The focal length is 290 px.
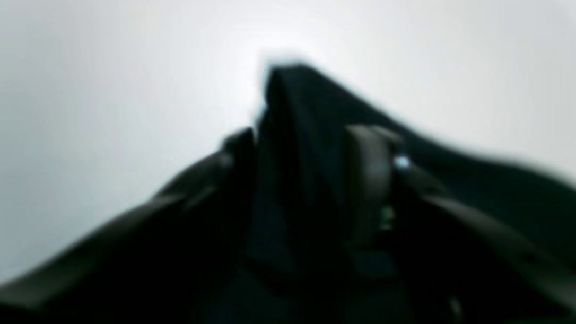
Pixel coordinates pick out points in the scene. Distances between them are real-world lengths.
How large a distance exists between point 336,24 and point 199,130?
0.10m

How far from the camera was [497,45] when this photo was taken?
0.19m

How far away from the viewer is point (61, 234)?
0.445 ft

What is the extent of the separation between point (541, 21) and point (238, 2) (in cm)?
21.1

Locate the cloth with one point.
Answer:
(308, 107)

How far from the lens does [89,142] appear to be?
144 mm

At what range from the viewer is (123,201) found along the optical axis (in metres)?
0.14

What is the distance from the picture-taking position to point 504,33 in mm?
188

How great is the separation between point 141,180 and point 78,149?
0.03 metres

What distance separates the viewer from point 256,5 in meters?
0.17

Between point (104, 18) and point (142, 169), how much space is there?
0.08 meters

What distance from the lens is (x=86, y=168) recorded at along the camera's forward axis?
0.14 meters

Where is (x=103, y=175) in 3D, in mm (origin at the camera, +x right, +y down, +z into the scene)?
(-88, 7, 142)

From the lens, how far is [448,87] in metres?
0.18

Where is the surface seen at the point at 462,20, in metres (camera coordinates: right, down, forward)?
(0.116, -0.094, 0.185)
